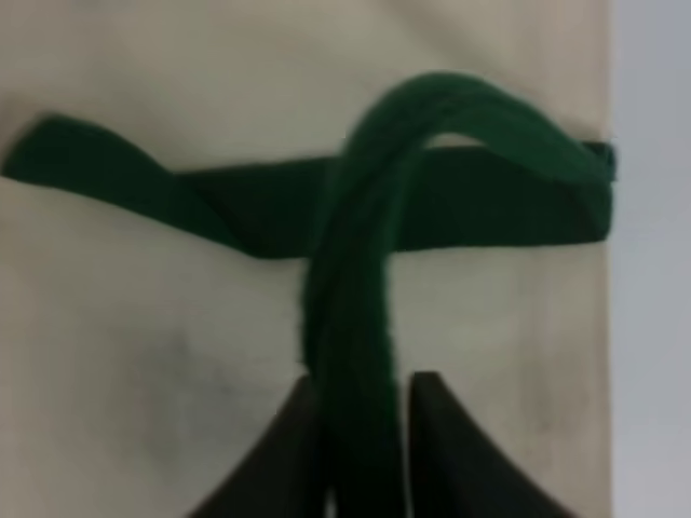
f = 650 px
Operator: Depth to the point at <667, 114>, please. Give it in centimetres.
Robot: 33.9 cm.
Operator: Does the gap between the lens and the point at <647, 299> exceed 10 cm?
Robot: Yep.
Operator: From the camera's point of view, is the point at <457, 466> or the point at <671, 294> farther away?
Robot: The point at <671, 294>.
